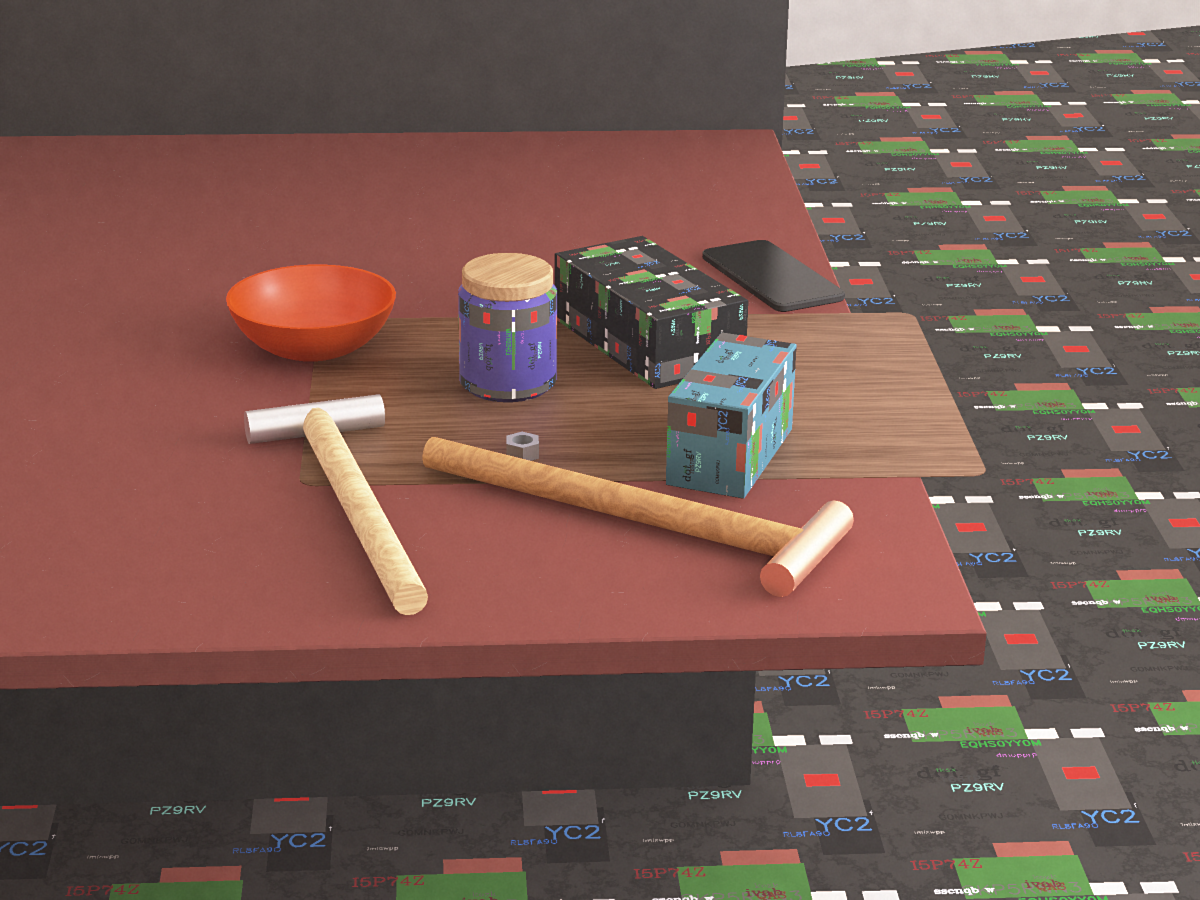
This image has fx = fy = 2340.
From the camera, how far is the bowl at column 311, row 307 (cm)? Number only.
209
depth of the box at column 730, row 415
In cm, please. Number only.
177
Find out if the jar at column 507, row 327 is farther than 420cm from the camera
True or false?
False
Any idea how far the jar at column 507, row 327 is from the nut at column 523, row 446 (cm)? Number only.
12
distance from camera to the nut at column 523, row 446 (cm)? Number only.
185
